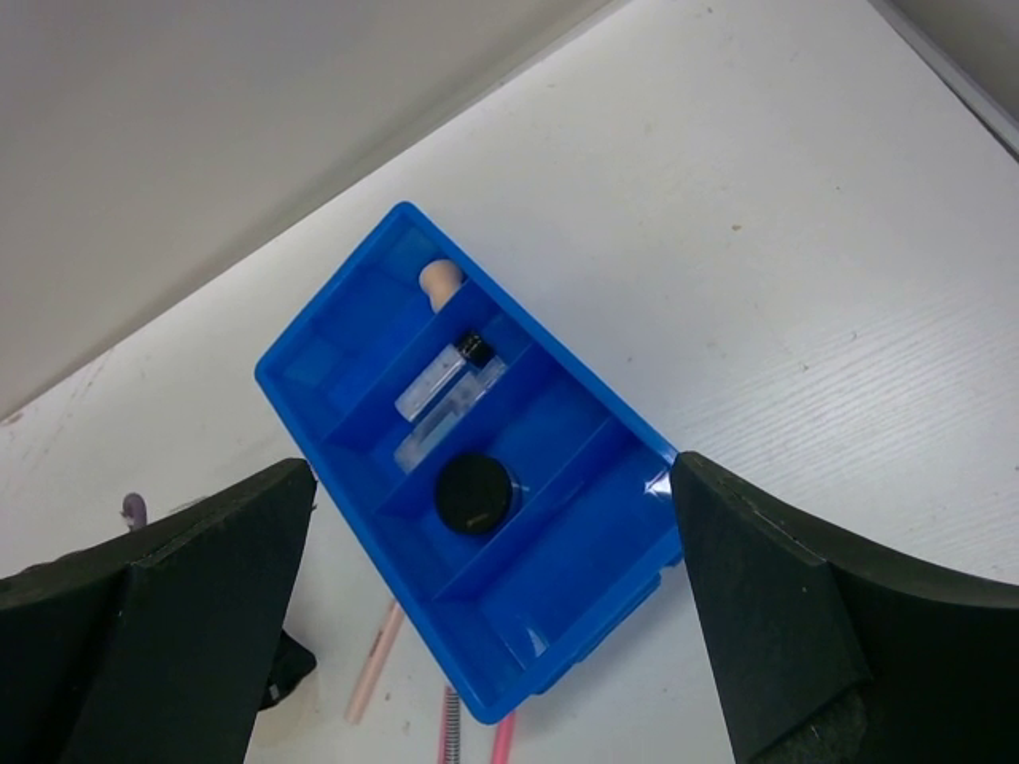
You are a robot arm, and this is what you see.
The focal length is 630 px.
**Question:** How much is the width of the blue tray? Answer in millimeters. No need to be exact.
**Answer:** 191 millimeters

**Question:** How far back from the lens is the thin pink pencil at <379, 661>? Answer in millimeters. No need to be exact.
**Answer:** 498 millimeters

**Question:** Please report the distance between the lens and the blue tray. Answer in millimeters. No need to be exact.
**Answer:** 461 millimeters

